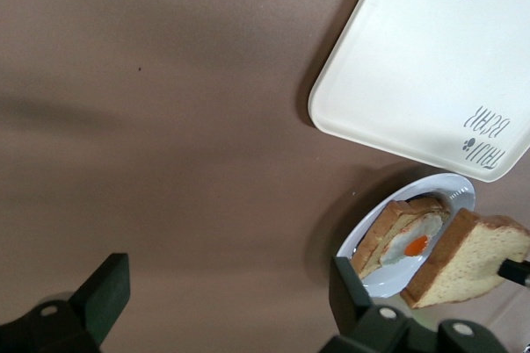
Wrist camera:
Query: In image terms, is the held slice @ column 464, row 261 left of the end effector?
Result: no
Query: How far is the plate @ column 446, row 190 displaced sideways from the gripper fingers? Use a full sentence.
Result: The lateral shift required before the jaws line up with the plate @ column 446, row 190 is 24.6 centimeters to the right.
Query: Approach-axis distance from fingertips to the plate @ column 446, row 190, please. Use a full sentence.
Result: The forward offset of the plate @ column 446, row 190 from the gripper's fingertips along the gripper's axis is 24.5 centimeters.
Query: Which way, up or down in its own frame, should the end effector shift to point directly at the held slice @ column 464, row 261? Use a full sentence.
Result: To aim directly at the held slice @ column 464, row 261, the end effector must shift, in its own frame, down.
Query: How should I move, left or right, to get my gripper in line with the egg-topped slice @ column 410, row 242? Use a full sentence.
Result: In this image, the egg-topped slice @ column 410, row 242 sits on the gripper's right.
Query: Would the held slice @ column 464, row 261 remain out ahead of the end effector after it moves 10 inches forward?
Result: no
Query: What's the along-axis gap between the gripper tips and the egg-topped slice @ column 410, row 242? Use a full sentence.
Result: Depth-wise, along the approach, the egg-topped slice @ column 410, row 242 lies in front of the fingers by 22.9 centimeters.
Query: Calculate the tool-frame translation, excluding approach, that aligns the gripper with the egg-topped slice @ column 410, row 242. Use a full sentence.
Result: The sideways and vertical offset from the gripper's axis to the egg-topped slice @ column 410, row 242 is 19.7 centimeters to the right and 7.2 centimeters down.
